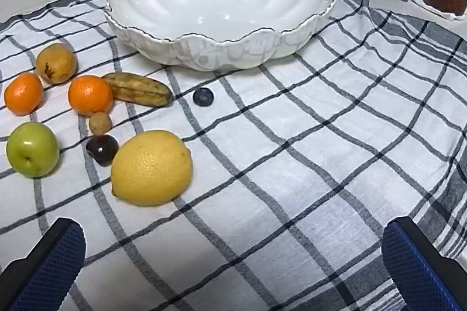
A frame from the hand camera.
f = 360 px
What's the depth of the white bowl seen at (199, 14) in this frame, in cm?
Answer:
It's 50.6cm away.
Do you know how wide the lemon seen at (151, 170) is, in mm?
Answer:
Looks like 59mm.
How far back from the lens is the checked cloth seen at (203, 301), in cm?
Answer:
It's 21.5cm away.
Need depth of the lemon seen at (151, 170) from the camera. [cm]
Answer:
24.6cm or so.
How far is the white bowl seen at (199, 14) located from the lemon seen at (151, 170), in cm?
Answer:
About 31.9cm, straight-line.
